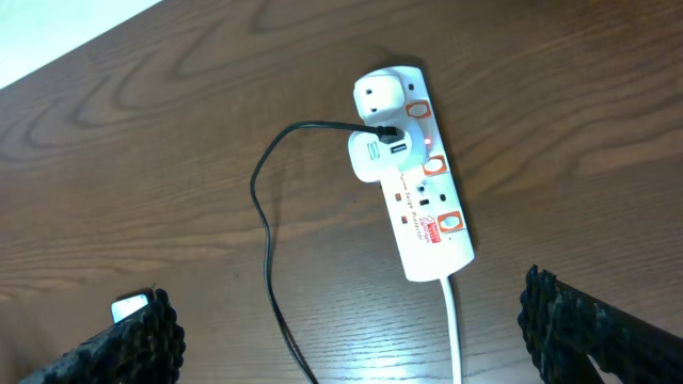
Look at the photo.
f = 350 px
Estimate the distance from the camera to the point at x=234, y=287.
About 16.6 in

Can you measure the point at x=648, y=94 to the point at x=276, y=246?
About 14.9 in

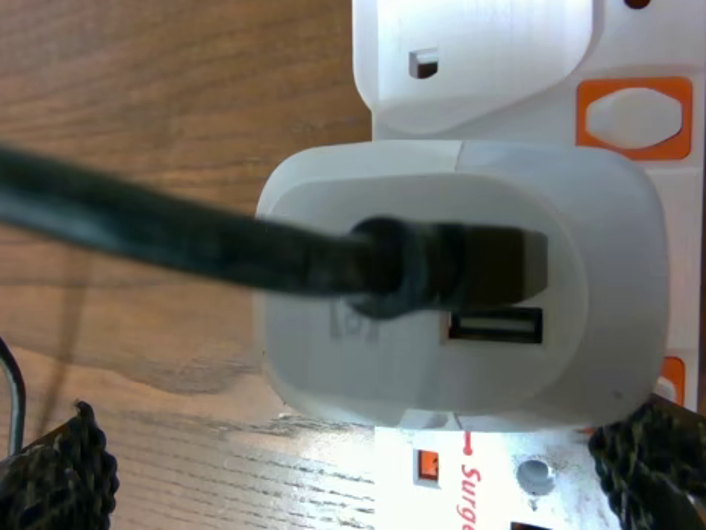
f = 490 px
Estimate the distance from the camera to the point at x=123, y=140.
About 6.7 in

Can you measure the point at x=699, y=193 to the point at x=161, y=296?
About 6.0 in

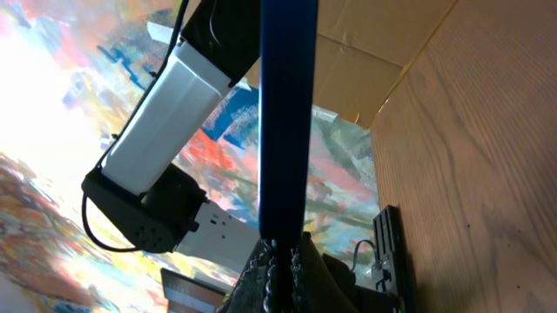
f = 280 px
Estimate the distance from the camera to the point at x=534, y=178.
About 12.4 in

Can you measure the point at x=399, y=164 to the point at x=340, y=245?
About 34.3 in

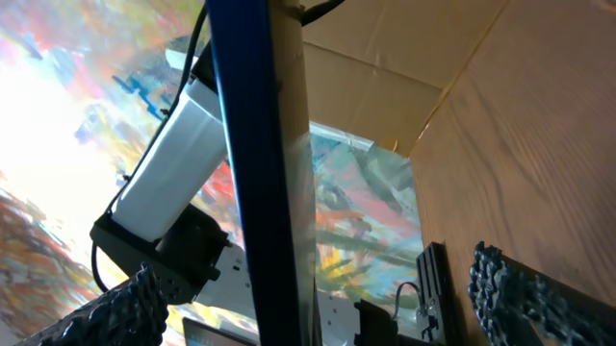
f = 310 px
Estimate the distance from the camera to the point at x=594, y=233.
About 11.9 in

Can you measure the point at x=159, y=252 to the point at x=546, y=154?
About 18.5 in

